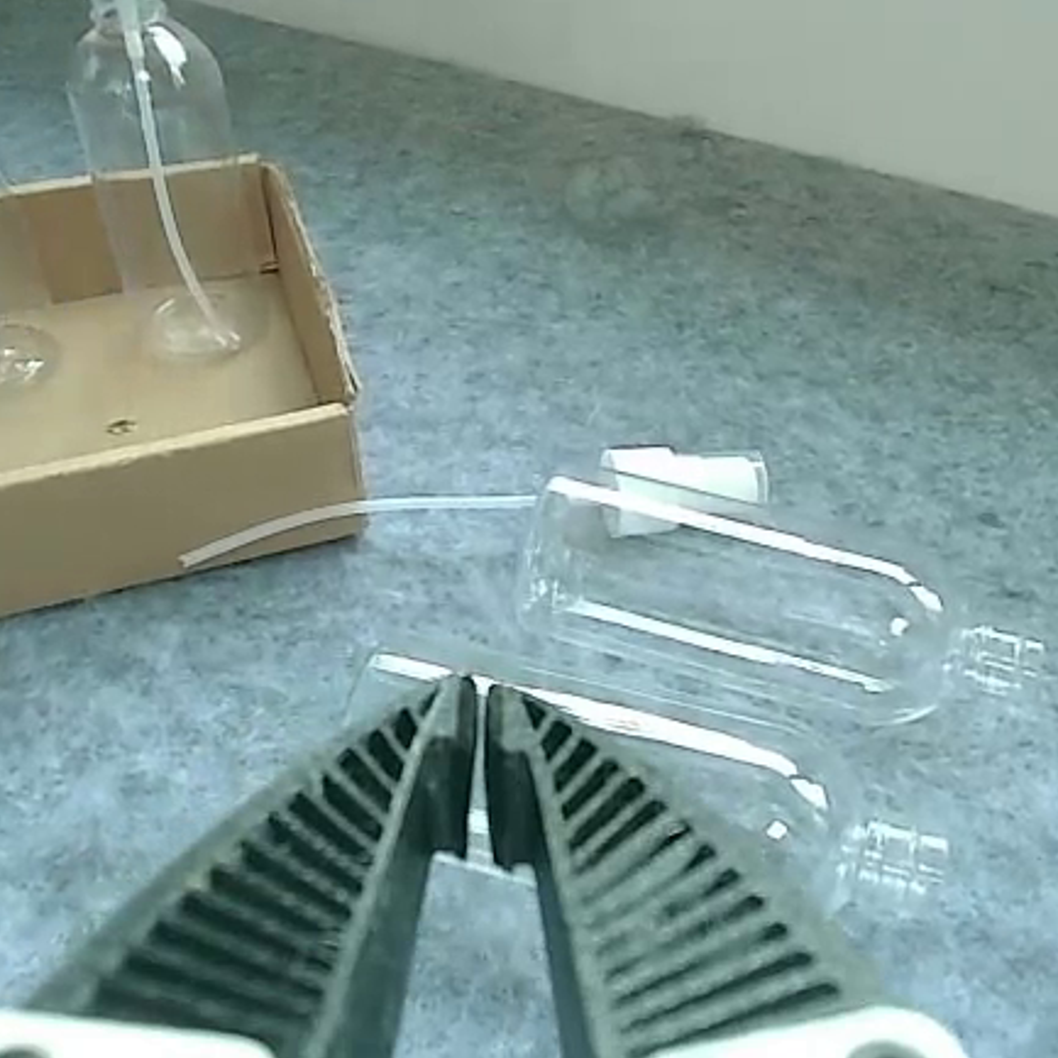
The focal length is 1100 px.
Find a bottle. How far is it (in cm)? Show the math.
Position in the image: (145, 89)
Edges: (83, 144), (229, 114)
Size in the image = sqrt((229 - 83)**2 + (144 - 114)**2) = 149 px
Real size ~ 4.0 cm
Depth = focal length * real size / size in the image = 1100 * 4.0 / 149 = 29.5 cm
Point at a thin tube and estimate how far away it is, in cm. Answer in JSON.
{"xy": [328, 514], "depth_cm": 27.1}
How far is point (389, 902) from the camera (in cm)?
9.7
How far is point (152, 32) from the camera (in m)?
0.29
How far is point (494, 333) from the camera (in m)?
0.36
